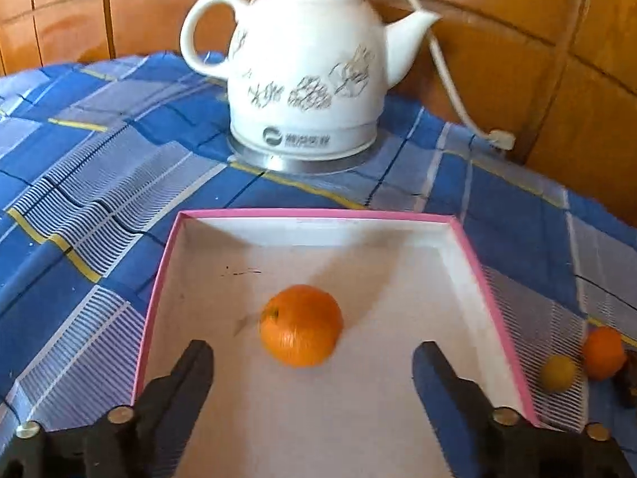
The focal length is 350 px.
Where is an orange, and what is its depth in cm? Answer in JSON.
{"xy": [301, 325], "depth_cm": 15.5}
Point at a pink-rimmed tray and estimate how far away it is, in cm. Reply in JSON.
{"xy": [315, 214], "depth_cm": 22.4}
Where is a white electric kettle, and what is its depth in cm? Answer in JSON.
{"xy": [305, 72], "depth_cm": 23.8}
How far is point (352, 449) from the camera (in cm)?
15.0
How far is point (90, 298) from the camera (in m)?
0.193
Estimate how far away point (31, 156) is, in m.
0.307
